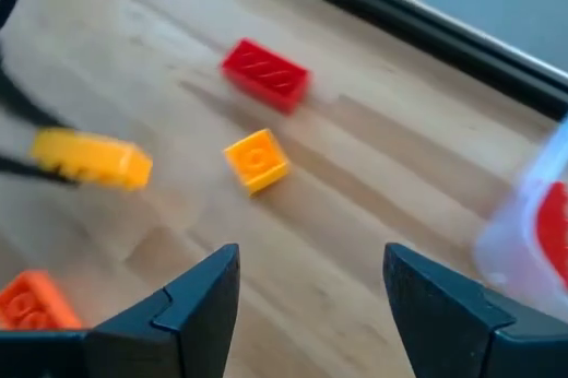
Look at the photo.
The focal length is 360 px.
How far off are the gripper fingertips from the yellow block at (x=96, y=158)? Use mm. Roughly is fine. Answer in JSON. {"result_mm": 187}
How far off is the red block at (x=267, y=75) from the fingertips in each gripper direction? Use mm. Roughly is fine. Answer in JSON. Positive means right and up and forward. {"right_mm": -23, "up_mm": 48, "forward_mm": 187}
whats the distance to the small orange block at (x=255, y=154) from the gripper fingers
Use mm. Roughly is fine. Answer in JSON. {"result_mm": 152}
